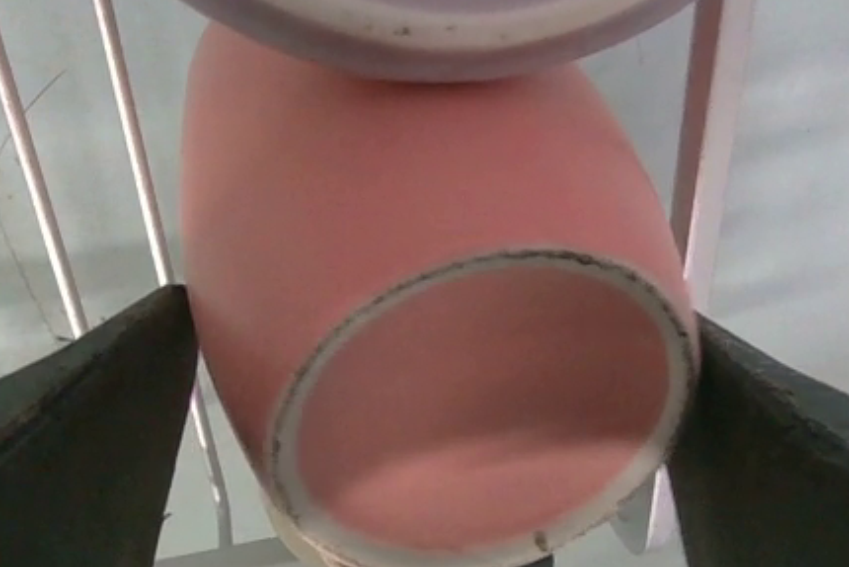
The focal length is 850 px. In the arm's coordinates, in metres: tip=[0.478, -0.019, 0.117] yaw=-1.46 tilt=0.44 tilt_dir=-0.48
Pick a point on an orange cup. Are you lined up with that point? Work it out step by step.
Orange cup: at (437, 277)
Where the gripper would land: (424, 323)
Gap right in the picture ~ -0.009 m
Gap up in the picture ~ 0.037 m
Picture right, in the arm's axes = (cos(yaw), sin(yaw)) = (cos(-1.46), sin(-1.46)) = (0.111, -0.994)
Picture up, in the arm's axes = (-sin(yaw), cos(yaw)) = (0.994, 0.111)
Move = gap right * picture right + gap up * picture up = -0.009 * (0.111, -0.994) + 0.037 * (0.994, 0.111) = (0.036, 0.013) m
New position = tip + move = (0.478, -0.019) + (0.036, 0.013) = (0.514, -0.006) m
Distance to move = sqrt(0.036**2 + 0.013**2) = 0.038 m
Lined up (within 0.02 m)? 0.038 >= 0.02, so no
